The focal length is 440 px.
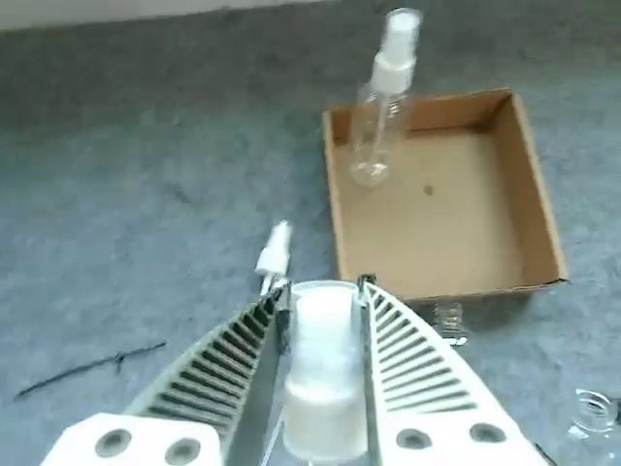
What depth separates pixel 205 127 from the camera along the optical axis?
1.262ft

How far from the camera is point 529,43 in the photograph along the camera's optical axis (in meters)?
0.406

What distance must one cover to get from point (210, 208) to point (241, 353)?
269 millimetres

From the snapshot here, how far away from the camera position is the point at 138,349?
0.325 m

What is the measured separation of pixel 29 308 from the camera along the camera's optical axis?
33.7cm

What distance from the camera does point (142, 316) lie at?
33.3 cm

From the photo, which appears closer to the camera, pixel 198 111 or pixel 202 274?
pixel 202 274

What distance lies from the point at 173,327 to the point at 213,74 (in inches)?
8.98

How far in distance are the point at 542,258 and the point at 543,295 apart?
0.038 m

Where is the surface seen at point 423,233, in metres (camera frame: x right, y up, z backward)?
(0.090, -0.001, -0.349)

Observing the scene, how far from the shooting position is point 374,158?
0.331 metres

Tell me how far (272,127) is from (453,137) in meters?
0.156

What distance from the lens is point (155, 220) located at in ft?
1.175

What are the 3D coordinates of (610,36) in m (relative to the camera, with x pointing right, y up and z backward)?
(0.281, 0.183, -0.408)

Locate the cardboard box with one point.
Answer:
[446,287]

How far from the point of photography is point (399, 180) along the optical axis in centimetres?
36.4

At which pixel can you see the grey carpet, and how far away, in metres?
(147, 146), 0.380 metres

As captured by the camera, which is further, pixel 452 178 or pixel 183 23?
pixel 183 23

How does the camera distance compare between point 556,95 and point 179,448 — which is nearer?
point 179,448
